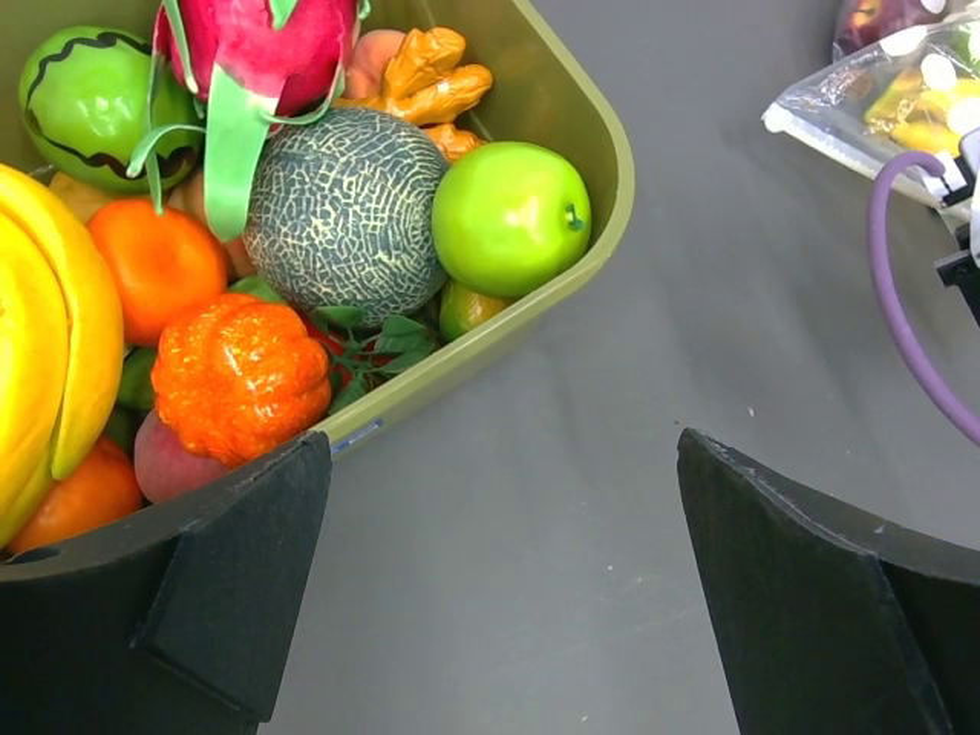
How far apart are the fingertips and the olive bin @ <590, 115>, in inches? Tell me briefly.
The olive bin @ <590, 115> sits 8.4 inches from the gripper's fingertips.
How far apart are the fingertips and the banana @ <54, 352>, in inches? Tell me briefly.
The banana @ <54, 352> sits 7.9 inches from the gripper's fingertips.
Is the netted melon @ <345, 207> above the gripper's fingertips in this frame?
Yes.
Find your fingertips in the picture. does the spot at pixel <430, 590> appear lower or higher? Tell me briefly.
In the picture, the spot at pixel <430, 590> appears lower than the fingertips.
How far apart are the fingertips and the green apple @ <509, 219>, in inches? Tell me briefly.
The green apple @ <509, 219> sits 6.1 inches from the gripper's fingertips.
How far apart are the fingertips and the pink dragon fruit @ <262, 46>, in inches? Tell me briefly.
The pink dragon fruit @ <262, 46> sits 9.1 inches from the gripper's fingertips.
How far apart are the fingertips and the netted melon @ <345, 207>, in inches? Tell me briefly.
The netted melon @ <345, 207> sits 7.1 inches from the gripper's fingertips.
